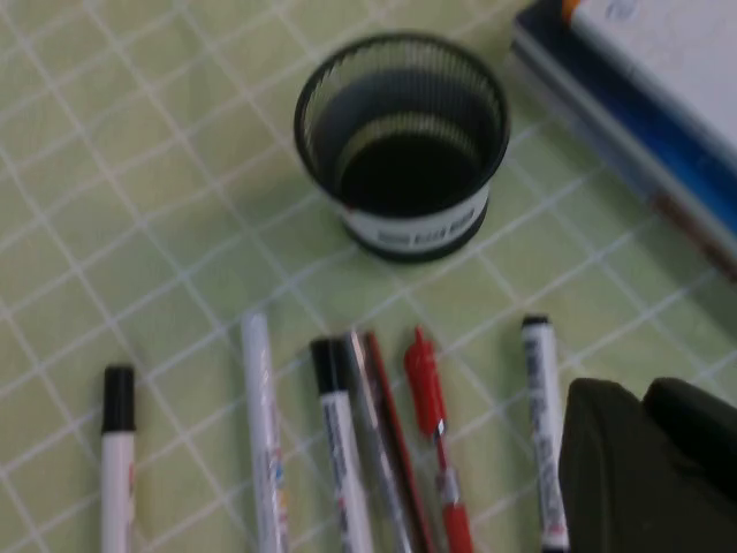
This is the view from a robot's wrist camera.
- Depth reading at the point at <310, 492>, in cm? Use a full sentence.
- The point at <310, 492> has a depth from the camera of 35.8 centimetres.
- Estimate the distance between the camera and the point at <578, 67>. (in cm) Use a full sentence.
- The point at <578, 67> lies at roughly 36.2 centimetres from the camera.
- Find the depth of the point at <624, 338>. (in cm) Use a full sentence.
- From the lens, the point at <624, 338> is about 35.7 centimetres away.
- How far back from the lens is the point at <483, 273>, in cm? Use a full sentence.
- The point at <483, 273> sits 37.4 centimetres from the camera.
- Is the point at <676, 507> at a shallower depth than the point at <109, 141>? Return a boolean.
- true
- Camera distance of the point at <298, 136>, in cm? Use a full sentence.
- The camera's distance to the point at <298, 136> comes out to 30.0 centimetres.
